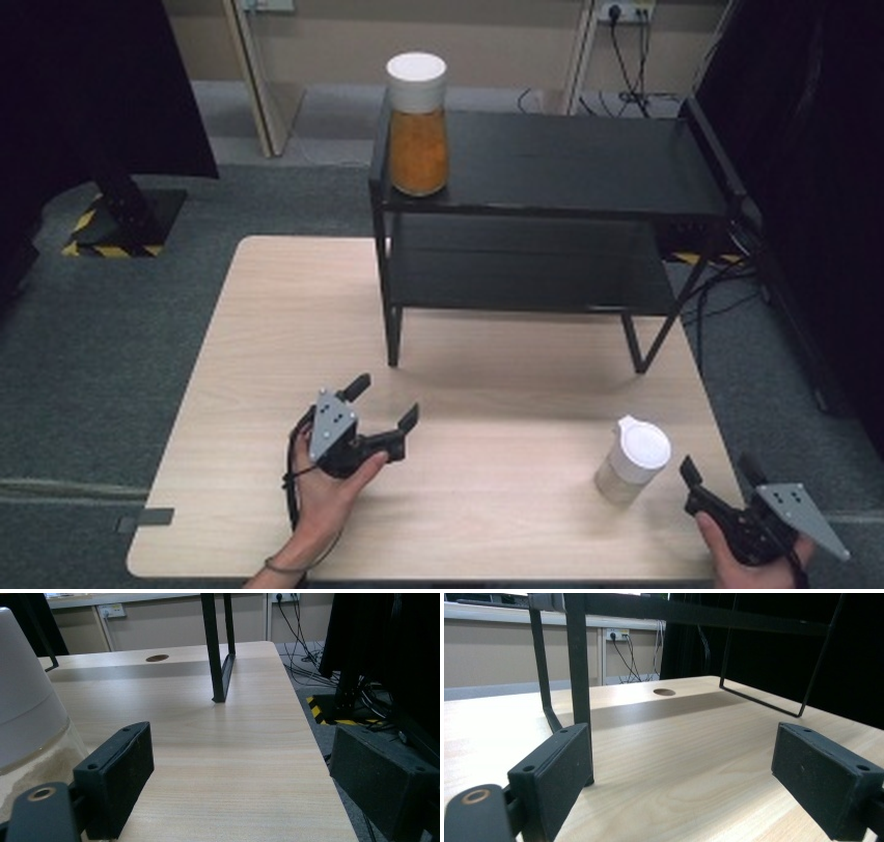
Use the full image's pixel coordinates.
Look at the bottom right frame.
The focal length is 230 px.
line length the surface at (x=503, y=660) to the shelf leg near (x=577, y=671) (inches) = 49.9
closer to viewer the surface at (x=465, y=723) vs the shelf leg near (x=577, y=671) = shelf leg near (x=577, y=671)
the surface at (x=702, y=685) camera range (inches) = 26.2
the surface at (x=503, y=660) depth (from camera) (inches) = 45.4
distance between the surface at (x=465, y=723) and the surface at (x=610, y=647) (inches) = 49.4
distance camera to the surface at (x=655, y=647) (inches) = 67.3
